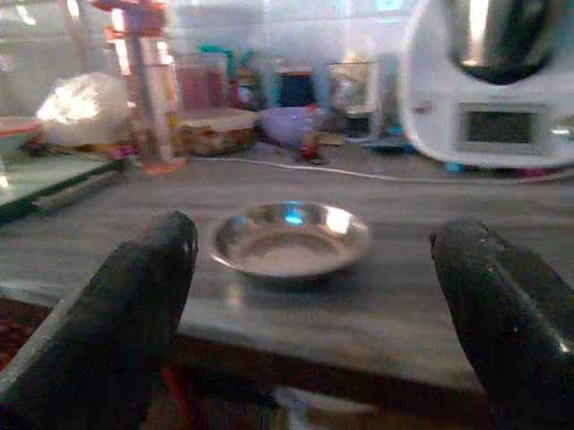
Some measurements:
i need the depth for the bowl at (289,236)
37 centimeters
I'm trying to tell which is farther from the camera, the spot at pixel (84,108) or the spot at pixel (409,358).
The spot at pixel (84,108)
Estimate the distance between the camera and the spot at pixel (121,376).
6 centimeters
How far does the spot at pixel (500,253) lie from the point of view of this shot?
8 centimeters
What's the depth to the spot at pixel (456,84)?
56 centimeters
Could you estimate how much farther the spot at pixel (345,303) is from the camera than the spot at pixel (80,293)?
21 centimeters
